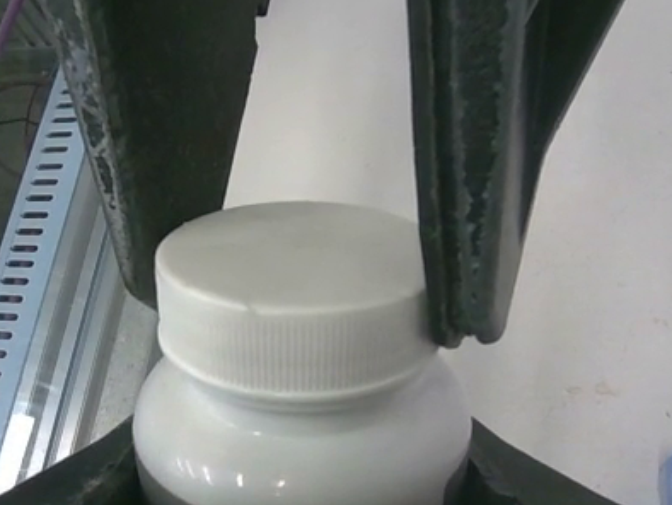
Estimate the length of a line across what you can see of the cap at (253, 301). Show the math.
Real size ≈ 3.3 cm
Edge pixels: (159, 306), (423, 293)
Size in the image = √((423 - 159)² + (306 - 293)²) = 264 px
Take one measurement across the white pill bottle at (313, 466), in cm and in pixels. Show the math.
Real size ≈ 4.5 cm
Edge pixels: (139, 466), (461, 466)
Size in the image = 461 - 139 = 322 px
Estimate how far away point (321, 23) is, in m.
0.398
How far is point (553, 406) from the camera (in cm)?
29.6
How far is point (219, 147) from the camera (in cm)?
10.6
